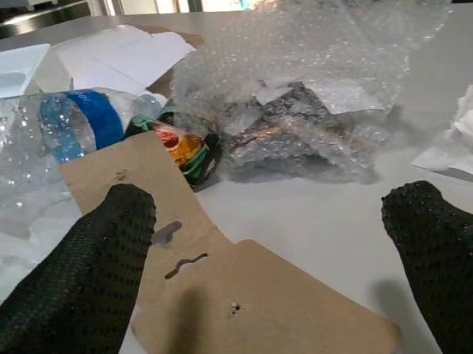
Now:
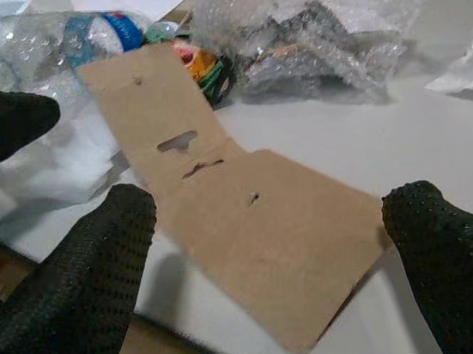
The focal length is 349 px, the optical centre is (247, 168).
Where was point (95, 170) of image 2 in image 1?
hidden
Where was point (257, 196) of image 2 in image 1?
[238, 308]
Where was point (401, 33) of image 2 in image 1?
[384, 110]
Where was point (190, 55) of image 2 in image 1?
[175, 138]
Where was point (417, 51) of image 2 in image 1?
[403, 117]
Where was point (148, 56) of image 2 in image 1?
[133, 147]
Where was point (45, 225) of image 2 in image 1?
hidden
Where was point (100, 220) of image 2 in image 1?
on the gripper
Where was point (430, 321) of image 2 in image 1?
on the gripper
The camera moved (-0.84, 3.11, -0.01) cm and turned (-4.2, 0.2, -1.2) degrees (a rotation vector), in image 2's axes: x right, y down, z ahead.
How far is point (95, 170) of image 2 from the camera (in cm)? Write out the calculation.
Same point in image 1: hidden, so can't triangulate
Depth: about 15.0 cm
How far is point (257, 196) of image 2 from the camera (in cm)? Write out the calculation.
Same point in image 1: (238, 308)
Lens distortion: small
Corrected for the turn = (238, 308) rotated by (4.2, -0.2, 1.2) degrees = (234, 279)
Disparity in y = 279 - 196 = 83 px
Pixels from centre = 279 - 168 = 111 px
Depth = (focal length * move down - pixels from centre * move ahead) / disparity = (349 * 3.11 - 111 * (-0.01)) / 83 = (1085.39 - (-1.11)) / 83 = 1086.5 / 83 = 13.1 cm
